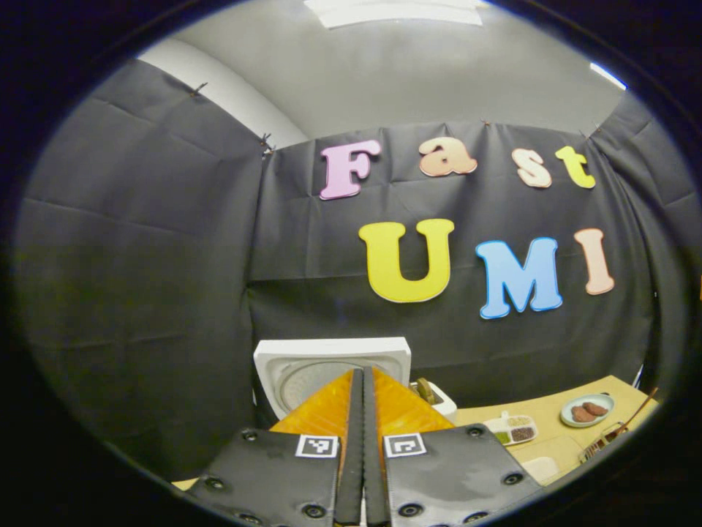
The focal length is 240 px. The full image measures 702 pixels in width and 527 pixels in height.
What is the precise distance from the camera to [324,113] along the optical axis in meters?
2.305

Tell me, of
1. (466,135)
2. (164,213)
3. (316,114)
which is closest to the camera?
(164,213)

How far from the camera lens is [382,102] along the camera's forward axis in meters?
2.016

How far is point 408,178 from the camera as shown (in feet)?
3.072

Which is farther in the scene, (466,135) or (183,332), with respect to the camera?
(466,135)

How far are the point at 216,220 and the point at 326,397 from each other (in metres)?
0.980

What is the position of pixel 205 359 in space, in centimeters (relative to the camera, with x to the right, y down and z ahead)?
(-55.6, 40.6, 69.2)

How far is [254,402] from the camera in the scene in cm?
87.3

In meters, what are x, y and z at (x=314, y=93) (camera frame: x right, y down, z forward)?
(-0.443, -2.174, 1.941)

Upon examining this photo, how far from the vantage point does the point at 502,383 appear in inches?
25.51

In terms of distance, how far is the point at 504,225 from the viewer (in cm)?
76.1

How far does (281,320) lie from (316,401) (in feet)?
2.920

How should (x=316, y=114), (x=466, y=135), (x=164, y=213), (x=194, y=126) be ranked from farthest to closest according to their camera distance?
1. (x=316, y=114)
2. (x=466, y=135)
3. (x=194, y=126)
4. (x=164, y=213)

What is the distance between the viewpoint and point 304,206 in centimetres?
104.6

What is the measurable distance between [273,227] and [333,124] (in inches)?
91.64

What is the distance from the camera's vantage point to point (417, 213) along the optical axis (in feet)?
2.903

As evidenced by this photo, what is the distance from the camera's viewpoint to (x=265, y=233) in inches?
41.38

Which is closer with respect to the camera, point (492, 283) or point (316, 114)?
point (492, 283)

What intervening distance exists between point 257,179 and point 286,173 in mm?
169

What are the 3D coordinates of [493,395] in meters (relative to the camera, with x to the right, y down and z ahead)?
(0.549, 0.586, 0.646)

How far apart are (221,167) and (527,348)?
1.569m

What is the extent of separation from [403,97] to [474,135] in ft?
5.393

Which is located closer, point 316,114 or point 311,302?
point 311,302
